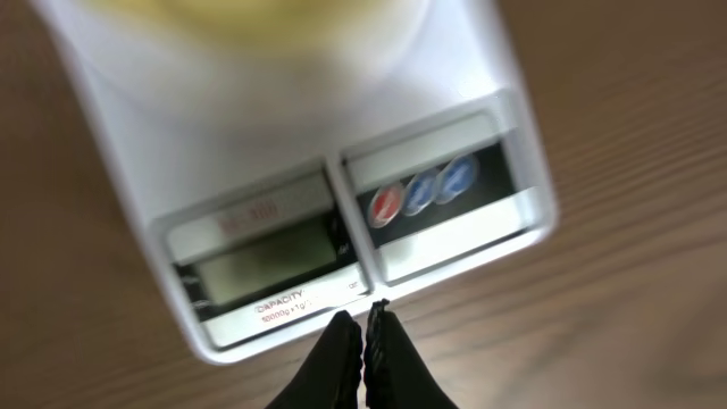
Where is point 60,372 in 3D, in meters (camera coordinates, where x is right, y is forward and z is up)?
(-0.132, 0.157, -0.072)

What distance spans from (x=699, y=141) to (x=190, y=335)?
0.24 m

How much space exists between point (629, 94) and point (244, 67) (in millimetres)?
173

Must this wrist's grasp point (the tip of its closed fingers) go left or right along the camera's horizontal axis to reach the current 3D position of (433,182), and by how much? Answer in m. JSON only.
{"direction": "right", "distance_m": 0.027}

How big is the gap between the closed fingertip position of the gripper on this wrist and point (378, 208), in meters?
0.06

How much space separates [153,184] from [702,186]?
24.3 centimetres

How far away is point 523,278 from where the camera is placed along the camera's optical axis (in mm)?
169

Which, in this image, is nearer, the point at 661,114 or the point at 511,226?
the point at 511,226

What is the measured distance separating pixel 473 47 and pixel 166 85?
115 mm

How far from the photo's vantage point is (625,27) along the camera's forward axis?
172 mm

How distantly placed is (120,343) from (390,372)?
0.15 m

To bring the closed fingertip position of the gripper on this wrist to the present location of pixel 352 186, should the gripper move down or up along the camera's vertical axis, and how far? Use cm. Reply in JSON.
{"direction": "up", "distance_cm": 4.1}

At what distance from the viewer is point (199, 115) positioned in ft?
0.44

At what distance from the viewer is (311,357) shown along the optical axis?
0.07 m

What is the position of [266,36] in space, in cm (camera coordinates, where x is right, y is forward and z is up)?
(-3.5, 12.7, 5.8)

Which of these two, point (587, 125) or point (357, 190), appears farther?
point (587, 125)

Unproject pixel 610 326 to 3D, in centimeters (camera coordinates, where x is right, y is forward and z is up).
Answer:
(11.5, 17.2, -5.7)

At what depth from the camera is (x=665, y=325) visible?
17.4cm

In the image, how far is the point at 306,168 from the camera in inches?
5.57

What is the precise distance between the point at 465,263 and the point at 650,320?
101mm

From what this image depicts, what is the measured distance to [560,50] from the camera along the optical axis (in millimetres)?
170

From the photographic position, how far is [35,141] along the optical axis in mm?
156

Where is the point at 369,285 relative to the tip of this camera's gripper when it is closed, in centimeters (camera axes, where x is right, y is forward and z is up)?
(0.2, 5.4, 0.1)

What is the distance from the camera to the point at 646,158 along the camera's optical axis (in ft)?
0.57
